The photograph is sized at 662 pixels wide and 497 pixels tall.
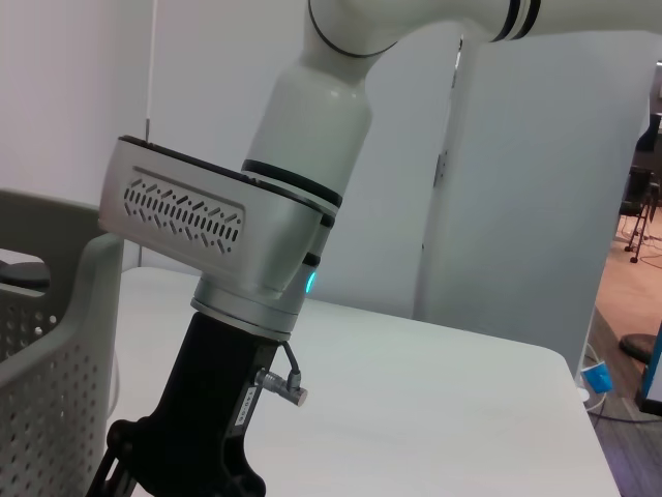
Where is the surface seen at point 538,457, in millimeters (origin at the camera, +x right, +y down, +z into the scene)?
(181, 173, 536)

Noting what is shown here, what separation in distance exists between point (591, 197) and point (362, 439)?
50.0 centimetres

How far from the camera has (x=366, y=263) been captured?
84.6cm

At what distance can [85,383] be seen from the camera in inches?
12.80

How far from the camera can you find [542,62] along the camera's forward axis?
0.79 metres

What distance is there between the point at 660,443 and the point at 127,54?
190.6 centimetres

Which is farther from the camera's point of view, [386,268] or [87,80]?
[386,268]

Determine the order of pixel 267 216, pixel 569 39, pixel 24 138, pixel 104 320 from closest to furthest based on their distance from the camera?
pixel 267 216 → pixel 104 320 → pixel 24 138 → pixel 569 39

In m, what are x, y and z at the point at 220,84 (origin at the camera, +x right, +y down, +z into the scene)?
(-0.133, -0.217, 0.817)

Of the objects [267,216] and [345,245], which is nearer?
[267,216]

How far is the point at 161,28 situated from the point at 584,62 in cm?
53.3

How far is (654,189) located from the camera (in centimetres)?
417.2

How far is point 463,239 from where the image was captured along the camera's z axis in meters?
0.84

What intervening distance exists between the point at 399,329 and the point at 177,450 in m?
0.50

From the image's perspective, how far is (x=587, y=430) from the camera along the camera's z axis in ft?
1.95

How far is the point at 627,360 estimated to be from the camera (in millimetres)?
2574

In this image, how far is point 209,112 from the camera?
0.83m

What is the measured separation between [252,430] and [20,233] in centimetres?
24.0

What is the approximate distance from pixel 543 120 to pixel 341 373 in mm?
424

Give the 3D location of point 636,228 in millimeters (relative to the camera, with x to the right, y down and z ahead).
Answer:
(2159, -168, 4394)

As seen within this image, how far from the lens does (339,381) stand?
61.9cm

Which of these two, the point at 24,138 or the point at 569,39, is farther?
the point at 569,39

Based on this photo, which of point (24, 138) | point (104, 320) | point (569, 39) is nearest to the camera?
point (104, 320)
